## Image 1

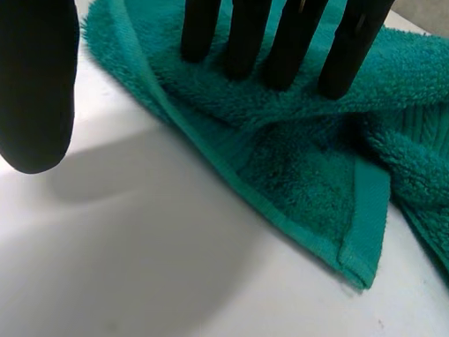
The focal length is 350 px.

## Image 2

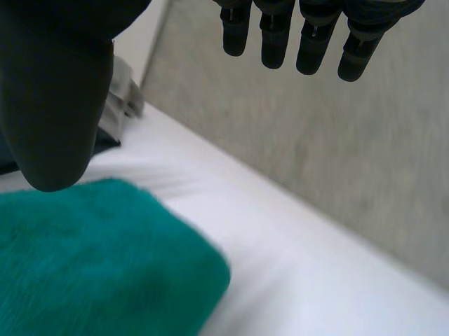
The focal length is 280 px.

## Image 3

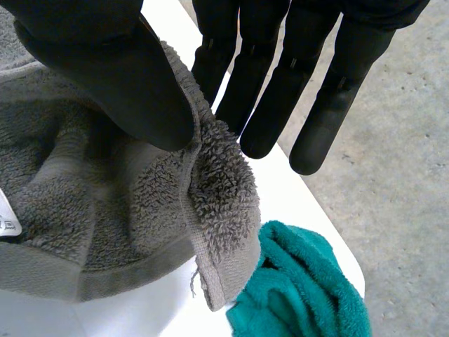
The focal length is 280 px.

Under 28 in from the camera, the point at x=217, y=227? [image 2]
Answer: Yes
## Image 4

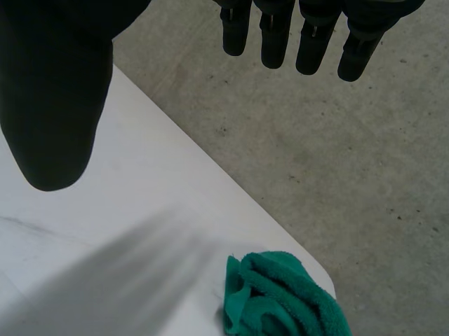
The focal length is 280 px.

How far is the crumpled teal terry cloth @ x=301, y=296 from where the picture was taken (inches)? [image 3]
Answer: 9.7
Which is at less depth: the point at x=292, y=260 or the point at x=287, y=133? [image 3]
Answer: point at x=292, y=260
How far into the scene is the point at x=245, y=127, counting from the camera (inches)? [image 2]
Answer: 29.6
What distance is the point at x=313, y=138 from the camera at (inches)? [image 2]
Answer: 25.7
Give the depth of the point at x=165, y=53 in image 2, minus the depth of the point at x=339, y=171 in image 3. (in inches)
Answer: 11.9
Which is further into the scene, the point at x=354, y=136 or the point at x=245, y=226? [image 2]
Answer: point at x=354, y=136
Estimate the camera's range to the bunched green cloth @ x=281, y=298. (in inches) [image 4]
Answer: 11.5
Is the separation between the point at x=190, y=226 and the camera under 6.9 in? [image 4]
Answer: No
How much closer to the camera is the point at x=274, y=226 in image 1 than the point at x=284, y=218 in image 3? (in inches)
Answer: 4.4
